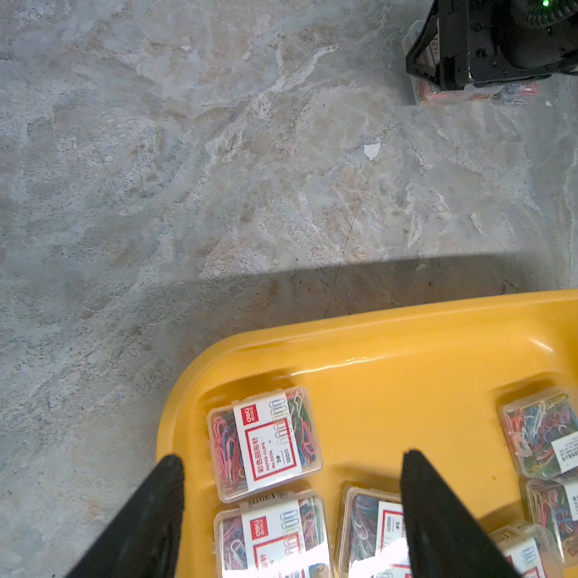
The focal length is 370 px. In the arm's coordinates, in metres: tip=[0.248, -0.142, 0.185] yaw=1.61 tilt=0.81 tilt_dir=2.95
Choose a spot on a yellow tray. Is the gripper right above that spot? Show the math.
Yellow tray: pixel (410, 375)
Where the gripper would land: (235, 416)
Gap right in the image ≈ 0.139 m
Gap up in the image ≈ 0.025 m
Image right, in the arm's axes = (cos(yaw), sin(yaw)) = (cos(1.61), sin(1.61)) = (-0.039, 0.999)
Image up, in the arm's axes = (-sin(yaw), cos(yaw)) = (-0.999, -0.039)
Move = gap right * image right + gap up * image up = 0.139 * (-0.039, 0.999) + 0.025 * (-0.999, -0.039) = (-0.030, 0.138) m
Goal = tip + move = (0.248, -0.142) + (-0.030, 0.138) = (0.218, -0.004) m
Length of the move = sqrt((-0.030)^2 + 0.138^2) = 0.141 m
Lined up (within 0.02 m)? 0.141 >= 0.02, so no
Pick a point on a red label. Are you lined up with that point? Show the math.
Red label: pixel (260, 526)
Where the gripper would land: (235, 416)
Gap right in the image ≈ 0.018 m
Gap up in the image ≈ -0.057 m
Image right, in the arm's axes = (cos(yaw), sin(yaw)) = (cos(1.61), sin(1.61)) = (-0.039, 0.999)
Image up, in the arm's axes = (-sin(yaw), cos(yaw)) = (-0.999, -0.039)
Move = gap right * image right + gap up * image up = 0.018 * (-0.039, 0.999) + (-0.057) * (-0.999, -0.039) = (0.056, 0.020) m
Goal = tip + move = (0.248, -0.142) + (0.056, 0.020) = (0.304, -0.122) m
Length of the move = sqrt(0.056^2 + 0.020^2) = 0.059 m
Lined up (within 0.02 m)? 0.059 >= 0.02, so no
